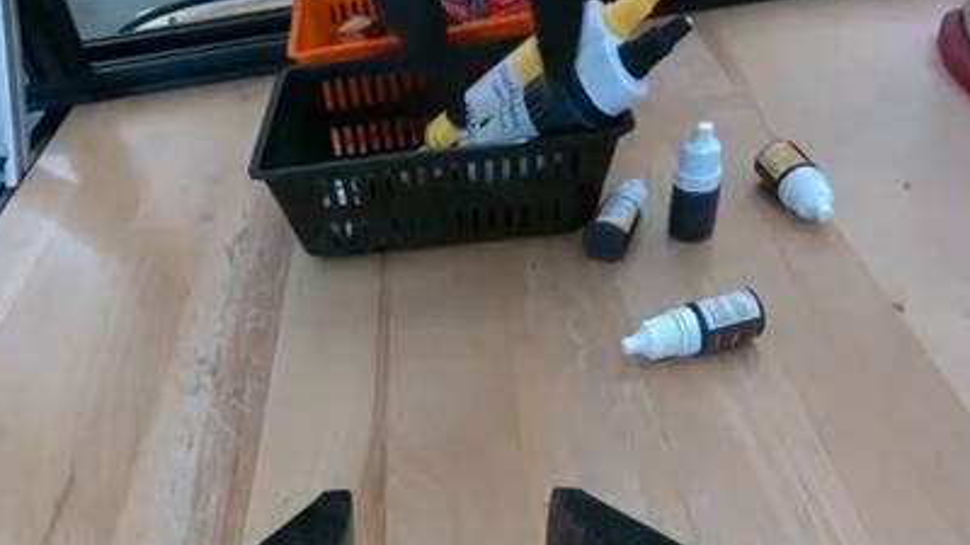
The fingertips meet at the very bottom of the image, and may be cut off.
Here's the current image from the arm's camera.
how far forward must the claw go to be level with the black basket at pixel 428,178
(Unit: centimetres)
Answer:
roughly 24.2cm
